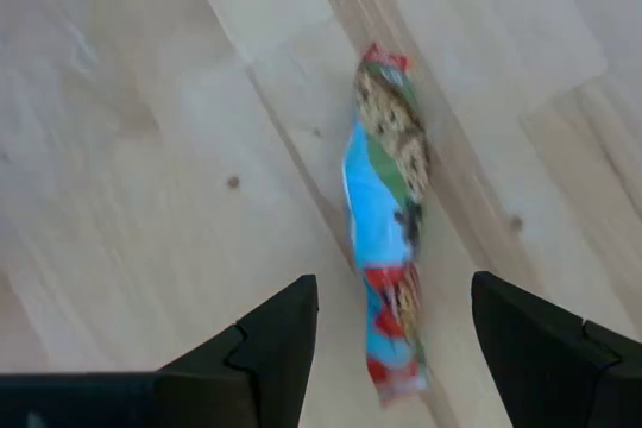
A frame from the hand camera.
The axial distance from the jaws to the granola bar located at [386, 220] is 3.1 centimetres.
